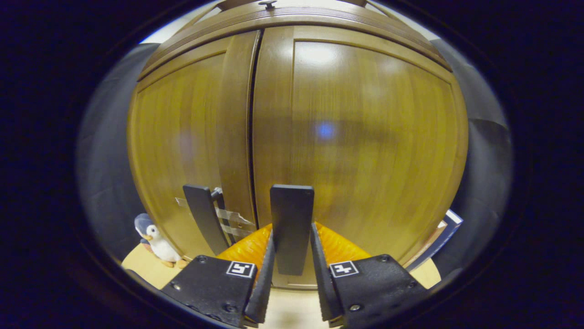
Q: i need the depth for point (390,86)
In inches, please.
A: 3.5 in, roughly.
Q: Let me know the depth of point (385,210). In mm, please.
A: About 130 mm from the camera.
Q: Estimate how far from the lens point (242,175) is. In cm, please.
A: It's roughly 12.1 cm from the lens.
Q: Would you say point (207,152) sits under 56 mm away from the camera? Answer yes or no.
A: No
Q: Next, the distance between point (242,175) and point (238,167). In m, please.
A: The distance is about 0.009 m.
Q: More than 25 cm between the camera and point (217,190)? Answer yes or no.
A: No
